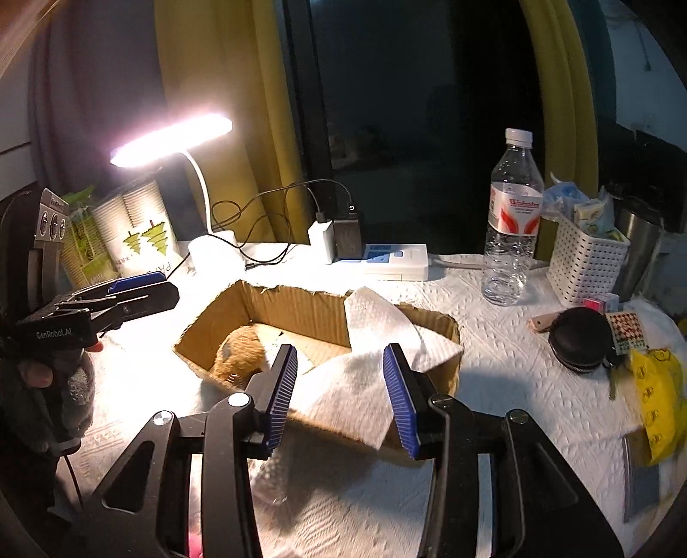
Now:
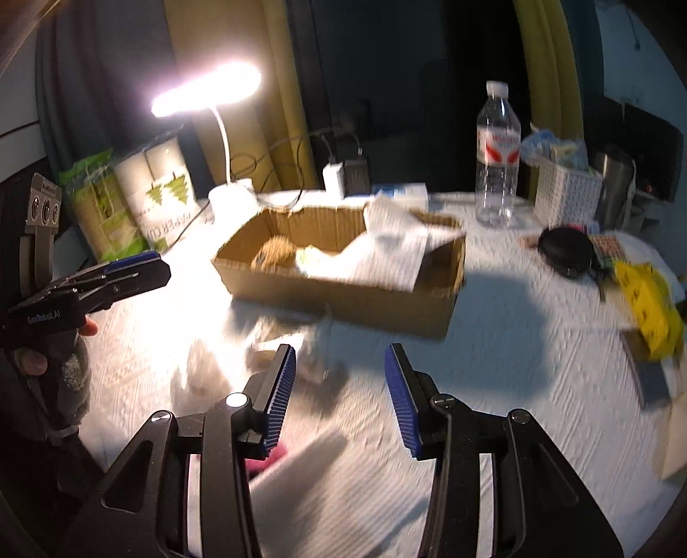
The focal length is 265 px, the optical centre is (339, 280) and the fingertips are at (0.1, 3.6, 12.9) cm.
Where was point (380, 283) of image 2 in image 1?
[343, 431]
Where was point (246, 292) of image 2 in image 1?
[212, 385]
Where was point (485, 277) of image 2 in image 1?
[484, 377]
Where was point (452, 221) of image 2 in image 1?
[450, 325]
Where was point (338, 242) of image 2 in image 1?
[316, 328]
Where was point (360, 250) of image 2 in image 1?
[329, 375]
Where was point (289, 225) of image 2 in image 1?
[264, 302]
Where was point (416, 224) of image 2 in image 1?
[405, 324]
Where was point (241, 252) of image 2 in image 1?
[210, 333]
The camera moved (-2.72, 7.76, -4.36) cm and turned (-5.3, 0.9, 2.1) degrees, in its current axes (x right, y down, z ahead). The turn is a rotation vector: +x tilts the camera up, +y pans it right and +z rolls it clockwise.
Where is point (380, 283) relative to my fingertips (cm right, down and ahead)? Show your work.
Match in image 1: (343, 431)
Lens distortion: too large to triangulate
Depth by eye ≈ 19.7 cm
Right of the camera = (x - centre x) × depth / focal length = (380 - 339) × 19.7 / 265 = 3.0 cm
Down from the camera = (y - centre y) × depth / focal length = (283 - 280) × 19.7 / 265 = 0.2 cm
From the fingertips = (right, down, depth) - fingertips = (3.0, 0.2, 19.7) - (0.1, 3.6, 12.9) = (2.9, -3.4, 6.8) cm
Between the fingers? no
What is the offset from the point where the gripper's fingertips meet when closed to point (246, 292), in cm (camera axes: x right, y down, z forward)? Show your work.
Match in image 1: (212, 385)
Lens distortion: too large to triangulate
Depth by eye ≈ 29.2 cm
Right of the camera ≈ -10.8 cm
Down from the camera ≈ 1.4 cm
From the fingertips = (right, down, depth) - fingertips = (-10.8, 1.4, 29.2) - (0.1, 3.6, 12.9) = (-10.9, -2.2, 16.3) cm
Between the fingers? no
